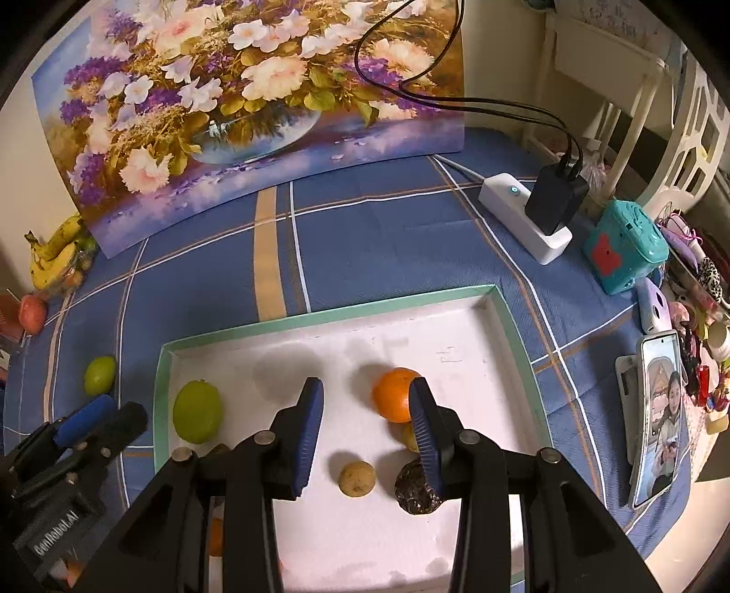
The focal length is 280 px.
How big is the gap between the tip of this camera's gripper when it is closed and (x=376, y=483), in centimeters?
9.2

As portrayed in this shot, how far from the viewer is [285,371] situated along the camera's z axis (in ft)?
0.697

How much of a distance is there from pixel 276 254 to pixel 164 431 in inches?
7.72

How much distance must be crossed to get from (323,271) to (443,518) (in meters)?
0.227

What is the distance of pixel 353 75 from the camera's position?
238mm

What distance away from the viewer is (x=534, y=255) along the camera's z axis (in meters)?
0.250

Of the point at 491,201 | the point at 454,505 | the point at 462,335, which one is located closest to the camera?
the point at 454,505

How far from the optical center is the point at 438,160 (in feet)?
1.097

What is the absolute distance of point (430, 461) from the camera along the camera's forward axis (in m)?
0.074

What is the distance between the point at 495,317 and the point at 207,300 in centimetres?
26.5

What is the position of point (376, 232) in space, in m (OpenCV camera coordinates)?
(0.013, -0.081, 0.271)

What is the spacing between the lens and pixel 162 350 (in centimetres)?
19.6

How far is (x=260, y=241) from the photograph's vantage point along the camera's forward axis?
275mm

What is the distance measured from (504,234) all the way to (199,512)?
1.062ft

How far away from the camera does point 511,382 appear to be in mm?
192

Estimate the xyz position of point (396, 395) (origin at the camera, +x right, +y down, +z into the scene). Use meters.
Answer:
(0.021, 0.051, 0.170)

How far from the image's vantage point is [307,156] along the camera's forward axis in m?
0.308

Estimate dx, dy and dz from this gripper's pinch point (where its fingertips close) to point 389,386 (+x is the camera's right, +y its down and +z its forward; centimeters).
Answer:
(1.5, 1.0, 4.4)

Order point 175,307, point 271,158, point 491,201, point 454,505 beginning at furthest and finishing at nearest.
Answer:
point 271,158, point 491,201, point 175,307, point 454,505

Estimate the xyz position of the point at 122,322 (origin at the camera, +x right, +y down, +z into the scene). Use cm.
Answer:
(-29.2, 1.1, 24.5)

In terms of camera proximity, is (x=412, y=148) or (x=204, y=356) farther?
(x=412, y=148)

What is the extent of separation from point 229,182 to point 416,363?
12.30 inches

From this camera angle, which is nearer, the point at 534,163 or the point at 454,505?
the point at 454,505

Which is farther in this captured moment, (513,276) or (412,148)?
(412,148)

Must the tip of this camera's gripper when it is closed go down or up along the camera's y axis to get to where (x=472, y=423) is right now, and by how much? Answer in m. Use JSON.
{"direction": "down", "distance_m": 0.044}

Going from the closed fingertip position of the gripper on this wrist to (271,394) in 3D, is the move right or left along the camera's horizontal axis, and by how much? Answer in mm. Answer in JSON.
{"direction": "left", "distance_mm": 73}

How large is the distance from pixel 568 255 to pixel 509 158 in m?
0.196
